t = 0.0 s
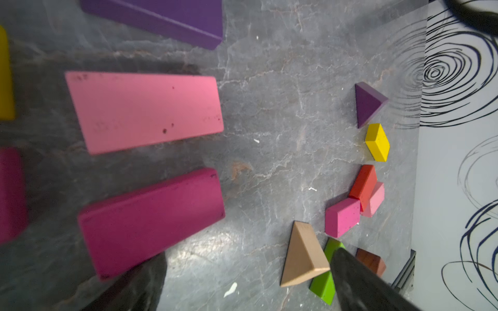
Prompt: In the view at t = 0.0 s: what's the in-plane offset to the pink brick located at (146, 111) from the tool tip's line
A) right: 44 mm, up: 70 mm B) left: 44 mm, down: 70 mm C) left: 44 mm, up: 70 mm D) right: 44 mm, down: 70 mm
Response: C

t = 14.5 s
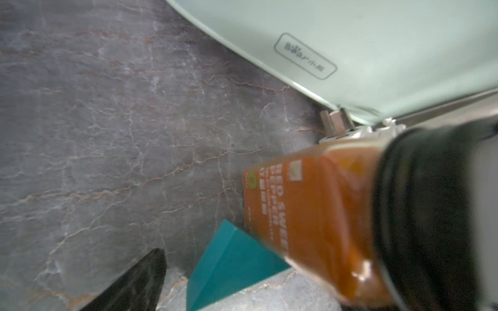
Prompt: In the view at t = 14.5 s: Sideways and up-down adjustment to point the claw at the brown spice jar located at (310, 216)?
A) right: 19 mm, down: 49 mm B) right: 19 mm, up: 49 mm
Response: B

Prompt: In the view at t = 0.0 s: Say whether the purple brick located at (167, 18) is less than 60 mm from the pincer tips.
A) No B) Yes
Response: A

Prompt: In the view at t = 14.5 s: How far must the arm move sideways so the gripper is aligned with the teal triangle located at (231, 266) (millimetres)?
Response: left: 8 mm

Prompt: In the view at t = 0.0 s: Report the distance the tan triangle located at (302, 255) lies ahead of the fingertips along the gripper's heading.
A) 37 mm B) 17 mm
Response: A

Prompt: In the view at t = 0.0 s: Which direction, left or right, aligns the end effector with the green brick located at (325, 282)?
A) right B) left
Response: A

